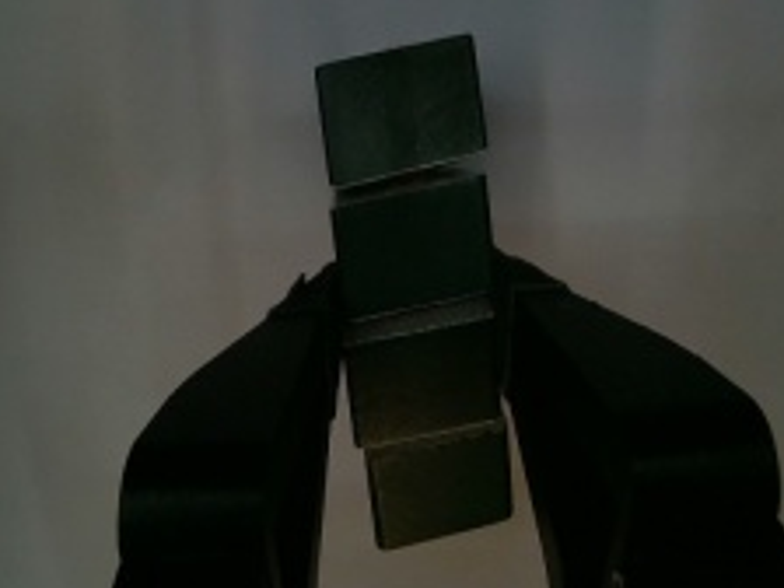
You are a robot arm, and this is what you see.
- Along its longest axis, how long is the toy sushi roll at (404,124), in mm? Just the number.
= 35
